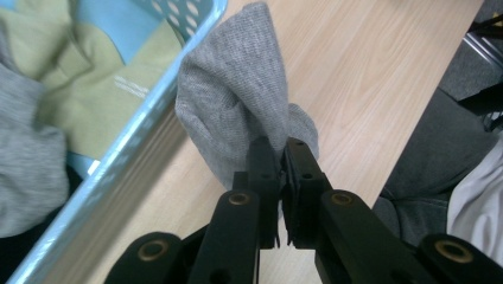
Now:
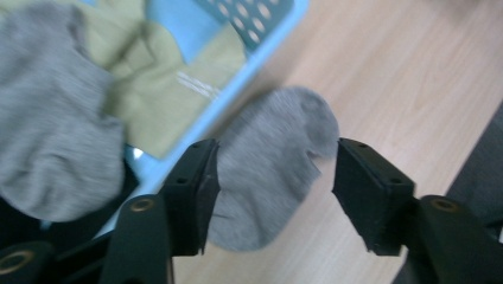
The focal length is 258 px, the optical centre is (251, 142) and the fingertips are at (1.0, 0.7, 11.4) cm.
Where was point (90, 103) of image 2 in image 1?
[20, 116]
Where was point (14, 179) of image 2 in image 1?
out of view
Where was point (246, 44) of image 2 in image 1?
[185, 40]
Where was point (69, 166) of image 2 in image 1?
[8, 181]
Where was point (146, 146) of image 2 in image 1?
[91, 152]
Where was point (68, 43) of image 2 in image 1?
out of view
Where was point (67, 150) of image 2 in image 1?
[4, 165]
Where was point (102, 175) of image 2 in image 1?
[46, 187]
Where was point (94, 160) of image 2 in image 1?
[35, 172]
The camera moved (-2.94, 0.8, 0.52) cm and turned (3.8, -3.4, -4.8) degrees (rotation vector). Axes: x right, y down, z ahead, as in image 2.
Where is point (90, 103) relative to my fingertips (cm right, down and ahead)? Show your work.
In image 1: (20, 116)
Lens distortion: small
With the camera's turn undone = (20, 116) rotated by (-3.8, 3.4, 4.8) degrees = (50, 116)
Shift in x = 50 - 90 = -40 px
Pixels from centre = 50 - 251 = -201 px
Depth = (focal length * move right - pixels from centre * move ahead) / shift = (258 * (-2.94) - (-201) * 0.52) / (-40) = (-758.52 - (-104.52)) / (-40) = -654 / (-40) = 16.4 cm
Right of the camera = (x - centre x) * depth / focal length = (90 - 251) * 16.4 / 258 = -10.2 cm
Down from the camera = (y - centre y) * depth / focal length = (103 - 142) * 16.4 / 258 = -2.5 cm
From the fingertips = (right, down, depth) - fingertips = (-10.2, -2.5, 16.4) - (1.0, 0.7, 11.4) = (-11.2, -3.2, 5.0) cm
Would the fingertips close on that exact spot? no
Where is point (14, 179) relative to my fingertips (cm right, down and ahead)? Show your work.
In image 1: out of view, so can't triangulate
Estimated depth ≈ 15.8 cm
Right of the camera = (x - centre x) * depth / focal length = (14 - 251) * 15.8 / 258 = -14.5 cm
Down from the camera = (y - centre y) * depth / focal length = (179 - 142) * 15.8 / 258 = 2.3 cm
From the fingertips = (right, down, depth) - fingertips = (-14.5, 2.3, 15.8) - (1.0, 0.7, 11.4) = (-15.5, 1.6, 4.4) cm
Would the fingertips close on that exact spot? no
